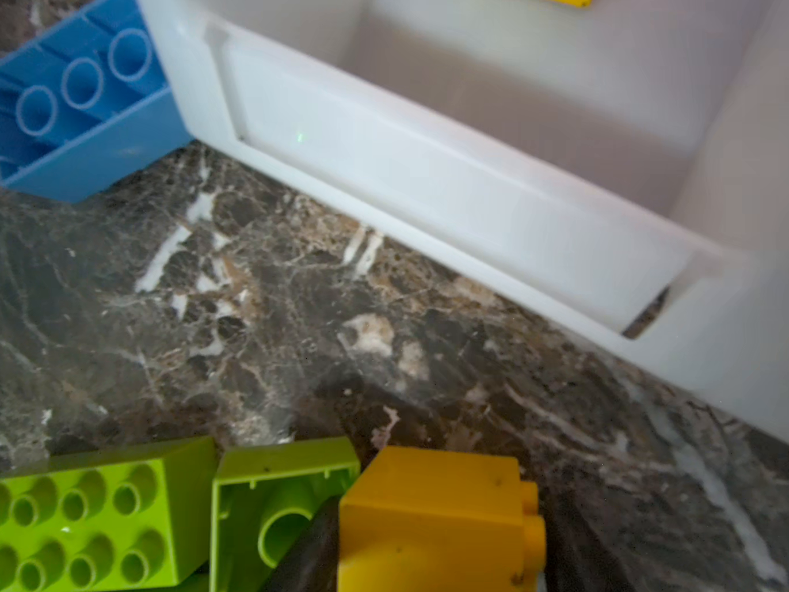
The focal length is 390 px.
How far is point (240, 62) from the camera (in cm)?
7.2
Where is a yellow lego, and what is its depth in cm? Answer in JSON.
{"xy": [439, 529], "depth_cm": 7.8}
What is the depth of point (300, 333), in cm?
11.8
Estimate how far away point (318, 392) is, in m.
0.12
